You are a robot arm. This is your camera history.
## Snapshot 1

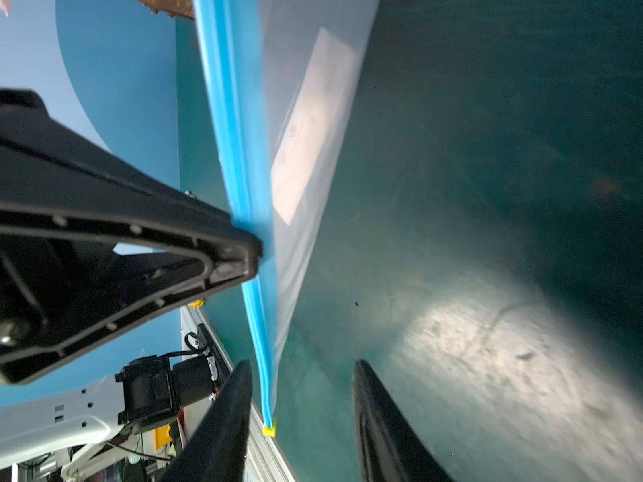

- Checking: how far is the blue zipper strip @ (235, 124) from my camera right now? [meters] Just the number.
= 0.063
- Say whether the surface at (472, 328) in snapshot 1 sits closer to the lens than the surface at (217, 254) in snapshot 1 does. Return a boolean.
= False
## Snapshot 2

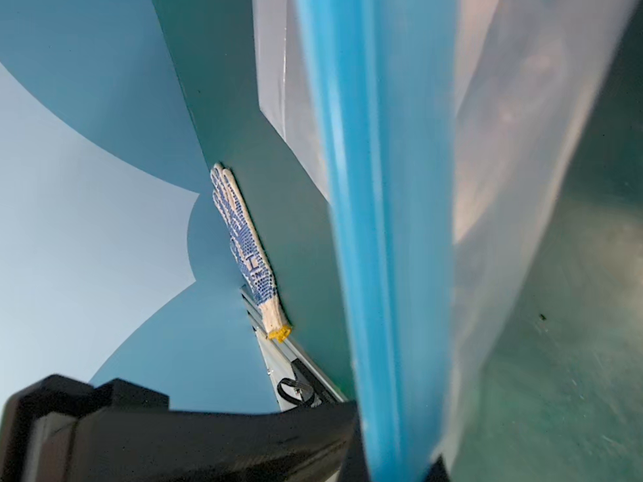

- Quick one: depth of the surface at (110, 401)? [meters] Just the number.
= 0.141
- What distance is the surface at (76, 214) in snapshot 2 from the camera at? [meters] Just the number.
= 0.681
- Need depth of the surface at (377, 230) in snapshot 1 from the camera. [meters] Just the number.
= 0.169
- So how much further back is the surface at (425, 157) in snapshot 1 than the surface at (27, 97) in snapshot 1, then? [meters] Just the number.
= 0.065
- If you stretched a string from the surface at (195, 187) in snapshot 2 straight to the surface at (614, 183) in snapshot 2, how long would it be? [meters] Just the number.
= 0.676
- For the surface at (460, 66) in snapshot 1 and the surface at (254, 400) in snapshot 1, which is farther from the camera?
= surface at (254, 400) in snapshot 1
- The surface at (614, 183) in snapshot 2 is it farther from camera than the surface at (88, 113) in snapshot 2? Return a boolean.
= False
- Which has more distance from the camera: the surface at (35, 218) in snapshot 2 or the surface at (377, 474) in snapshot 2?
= surface at (35, 218) in snapshot 2
